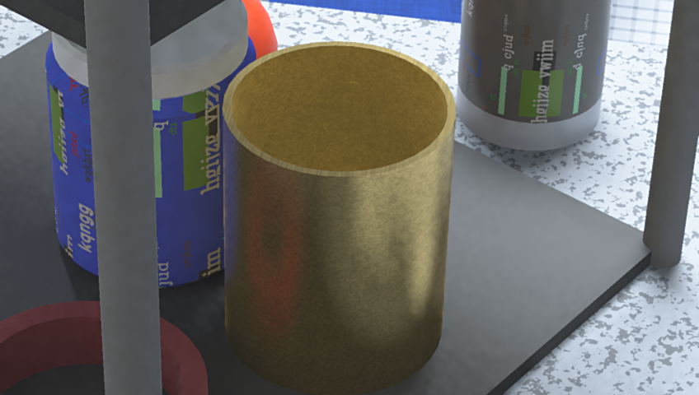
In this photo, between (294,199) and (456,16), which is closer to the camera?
(294,199)

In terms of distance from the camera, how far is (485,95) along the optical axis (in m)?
1.013

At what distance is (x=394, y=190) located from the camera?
0.827 metres

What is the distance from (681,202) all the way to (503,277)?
0.078 m

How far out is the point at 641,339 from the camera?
3.030 feet

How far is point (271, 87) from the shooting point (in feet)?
2.895

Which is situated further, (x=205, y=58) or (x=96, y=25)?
(x=205, y=58)

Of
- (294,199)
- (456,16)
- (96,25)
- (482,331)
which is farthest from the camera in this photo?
(456,16)

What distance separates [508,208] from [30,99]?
0.221 metres

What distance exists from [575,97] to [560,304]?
0.395ft

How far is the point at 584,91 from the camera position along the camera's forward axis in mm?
1012

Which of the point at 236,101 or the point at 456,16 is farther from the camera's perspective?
the point at 456,16

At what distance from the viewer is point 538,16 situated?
97.8 cm

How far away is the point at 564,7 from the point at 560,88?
42mm

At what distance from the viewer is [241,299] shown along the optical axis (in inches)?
34.49

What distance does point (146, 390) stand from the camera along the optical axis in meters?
0.674

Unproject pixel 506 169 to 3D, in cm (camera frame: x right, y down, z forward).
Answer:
(6.7, -1.2, 99.7)

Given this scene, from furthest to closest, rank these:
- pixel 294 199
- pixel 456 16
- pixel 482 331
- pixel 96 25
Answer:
pixel 456 16 > pixel 482 331 > pixel 294 199 > pixel 96 25

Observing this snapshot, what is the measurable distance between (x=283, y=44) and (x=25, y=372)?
10.25 inches

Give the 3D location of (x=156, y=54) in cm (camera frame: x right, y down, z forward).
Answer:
(-7.2, -5.4, 86.9)

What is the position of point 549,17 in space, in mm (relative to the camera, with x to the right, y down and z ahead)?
(84, -76, 979)

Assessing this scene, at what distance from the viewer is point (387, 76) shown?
2.905 ft

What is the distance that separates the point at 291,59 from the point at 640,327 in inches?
7.10
